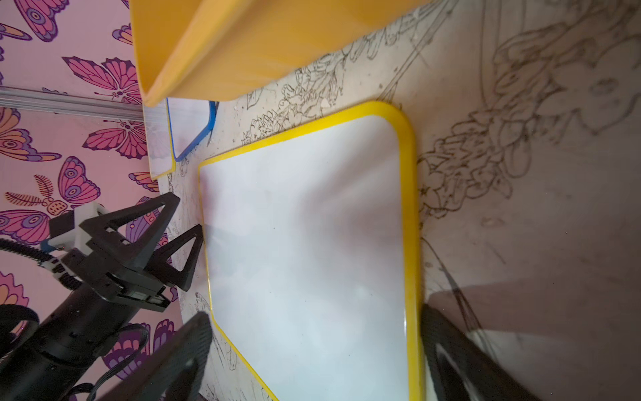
The arm's lateral step to align the jaws with the yellow-rimmed whiteboard located at (310, 208) is 0.4cm to the left.
The fingertips would draw level with the yellow-rimmed whiteboard located at (310, 208) after a forward move of 6.2cm.
